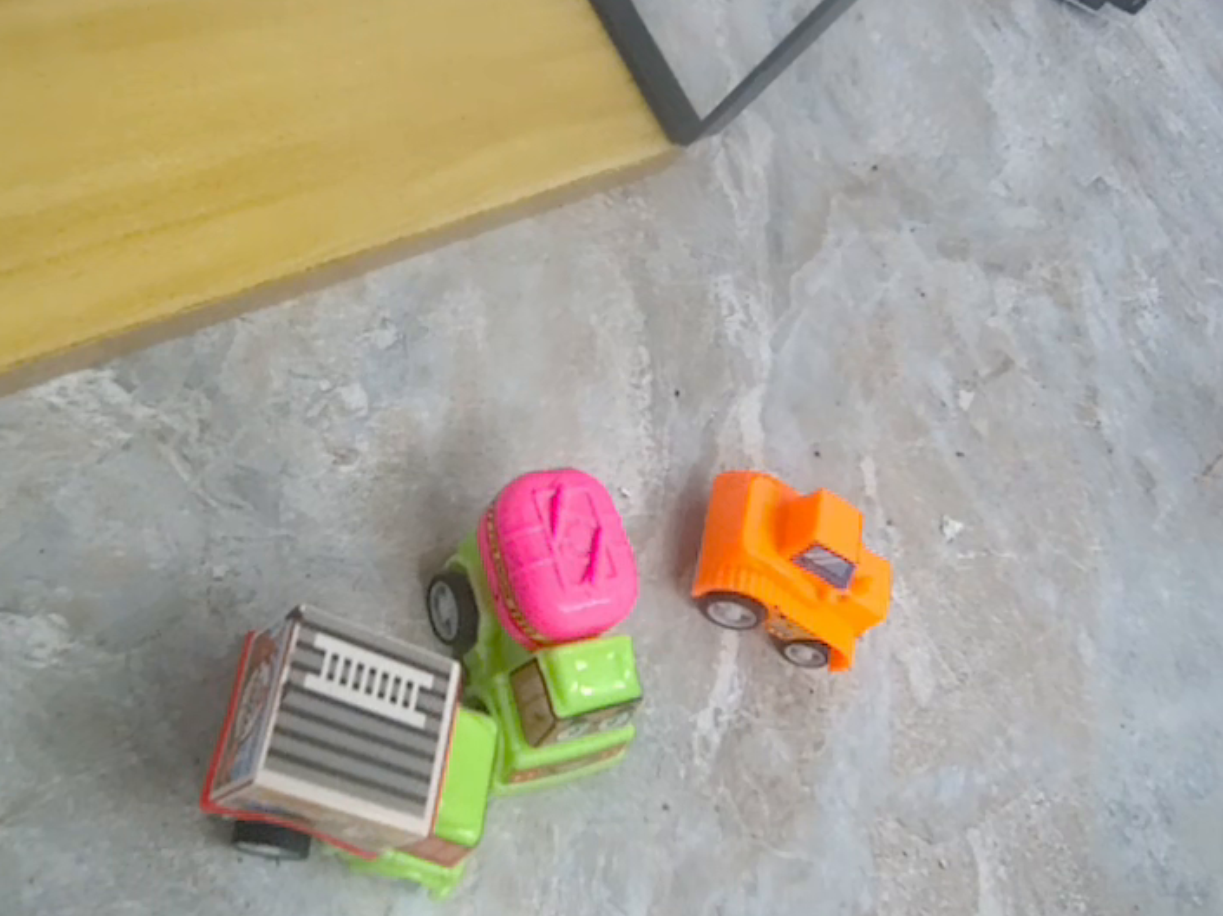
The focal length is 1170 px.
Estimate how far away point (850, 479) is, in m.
0.304
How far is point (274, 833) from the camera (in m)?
0.186
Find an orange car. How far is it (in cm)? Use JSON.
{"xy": [795, 564], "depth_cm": 25.0}
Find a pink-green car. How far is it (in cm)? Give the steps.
Position in the image: (554, 602)
Opposite edges: (496, 497), (601, 769)
Size in the image = sqrt((601 - 496)^2 + (769 - 497)^2) = 292 px
Actual size ≈ 5.2 cm
Distance = focal length * actual size / size in the image = 1170 * 5.2 / 292 = 20.8 cm
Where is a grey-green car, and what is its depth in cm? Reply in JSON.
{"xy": [346, 748], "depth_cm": 17.2}
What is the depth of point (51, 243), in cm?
20.5
